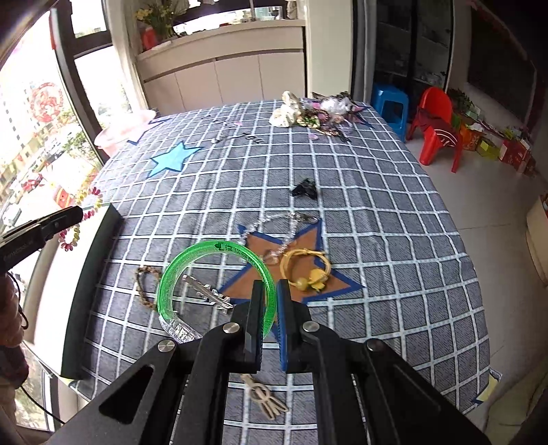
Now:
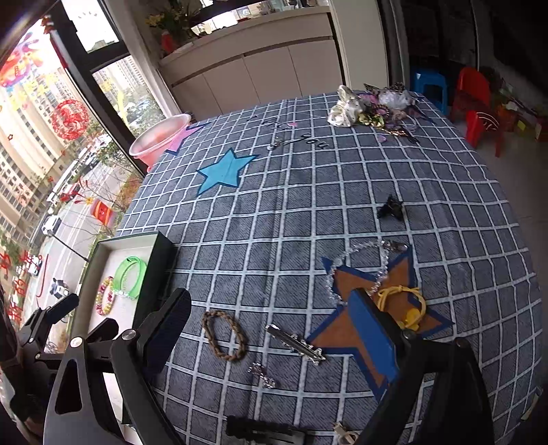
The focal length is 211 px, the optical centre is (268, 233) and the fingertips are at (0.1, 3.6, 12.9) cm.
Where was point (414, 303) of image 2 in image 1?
[319, 265]
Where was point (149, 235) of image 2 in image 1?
[102, 207]
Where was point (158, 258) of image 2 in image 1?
[106, 225]
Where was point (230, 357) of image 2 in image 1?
[153, 305]
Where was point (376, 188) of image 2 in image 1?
[297, 174]
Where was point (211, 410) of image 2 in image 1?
[135, 358]
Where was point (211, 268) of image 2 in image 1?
[149, 233]
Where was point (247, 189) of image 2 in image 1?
[188, 173]
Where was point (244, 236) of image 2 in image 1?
[178, 209]
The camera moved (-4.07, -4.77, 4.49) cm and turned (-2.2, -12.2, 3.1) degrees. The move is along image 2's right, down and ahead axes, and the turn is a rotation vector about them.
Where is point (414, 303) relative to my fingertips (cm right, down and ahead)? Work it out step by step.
In image 1: (319, 265)
Lens distortion: too large to triangulate
Depth by eye ≈ 16.6 cm
Right of the camera ≈ 14.7 cm
Down from the camera ≈ 7.0 cm
From the fingertips = (right, down, depth) - fingertips = (14.7, 7.0, 16.6) - (0.1, 3.6, 12.9) = (14.6, 3.4, 3.7) cm
Between the fingers? no
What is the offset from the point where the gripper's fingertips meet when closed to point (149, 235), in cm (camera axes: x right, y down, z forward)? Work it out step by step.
In image 1: (102, 207)
Lens distortion: too large to triangulate
Depth by eye ≈ 29.5 cm
Right of the camera ≈ -18.7 cm
Down from the camera ≈ 0.2 cm
From the fingertips = (right, down, depth) - fingertips = (-18.7, 0.2, 29.5) - (0.1, 3.6, 12.9) = (-18.8, -3.4, 16.6) cm
Between the fingers? no
